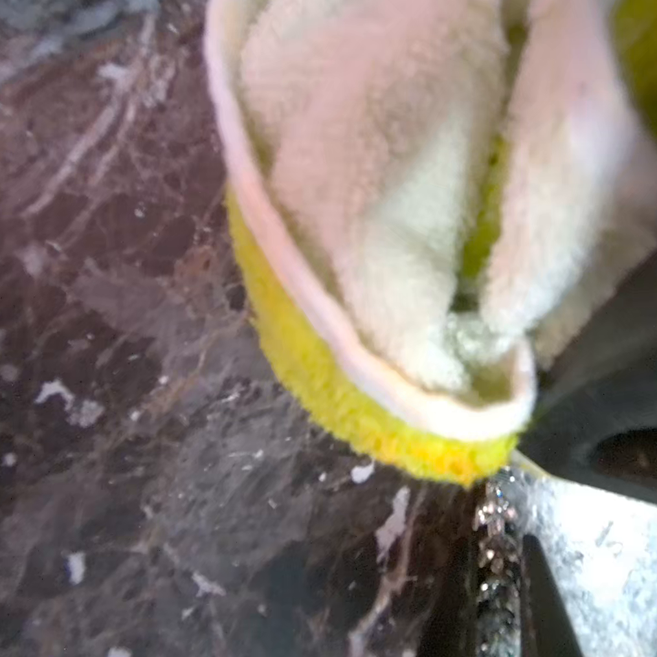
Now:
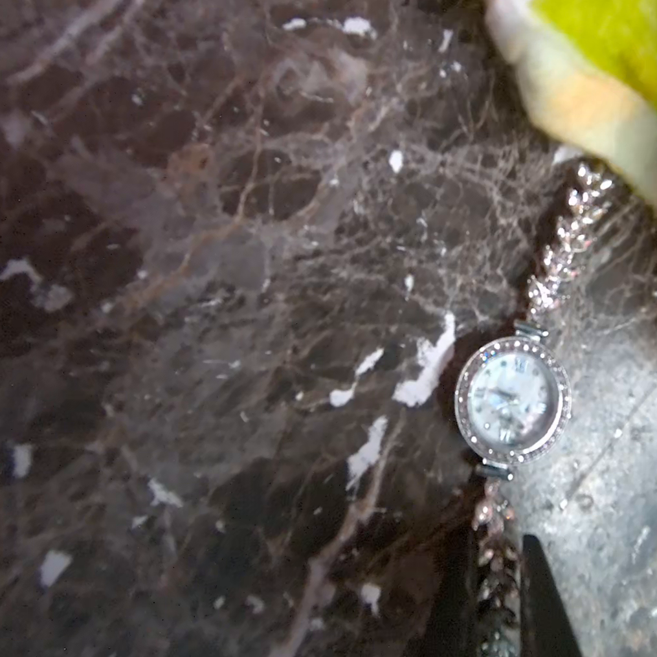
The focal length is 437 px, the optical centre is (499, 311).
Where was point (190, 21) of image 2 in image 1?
[179, 128]
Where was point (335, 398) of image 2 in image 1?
[356, 475]
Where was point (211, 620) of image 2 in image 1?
out of view
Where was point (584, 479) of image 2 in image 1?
[612, 527]
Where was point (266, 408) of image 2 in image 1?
[292, 493]
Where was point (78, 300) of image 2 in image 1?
[109, 412]
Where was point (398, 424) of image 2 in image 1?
[420, 493]
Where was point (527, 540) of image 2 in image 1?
on the gripper
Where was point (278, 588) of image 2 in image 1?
out of view
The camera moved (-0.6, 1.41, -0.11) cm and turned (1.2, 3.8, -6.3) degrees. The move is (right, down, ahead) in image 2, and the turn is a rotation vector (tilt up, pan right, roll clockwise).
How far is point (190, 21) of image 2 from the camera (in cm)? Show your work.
Same point in image 1: (179, 128)
Lens distortion: small, but non-square pixels can throw off triangulation
Depth by eye ≈ 9.0 cm
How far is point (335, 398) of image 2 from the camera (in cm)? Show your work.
Same point in image 1: (356, 475)
Lens distortion: small, but non-square pixels can throw off triangulation
Depth by eye ≈ 9.4 cm
